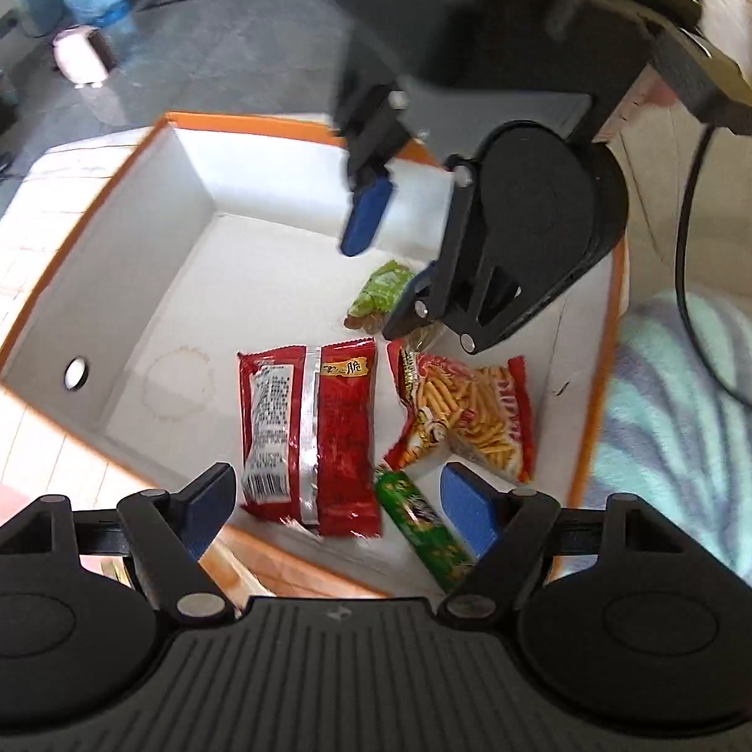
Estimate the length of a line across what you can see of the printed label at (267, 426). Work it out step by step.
True size ≈ 8.3 cm
Edge pixels: (265, 503), (269, 365)
Size in pixels = √((269 - 265)² + (503 - 365)²) = 138 px
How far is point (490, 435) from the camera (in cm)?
23.5
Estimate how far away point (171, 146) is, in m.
0.289
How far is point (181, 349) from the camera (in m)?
0.312
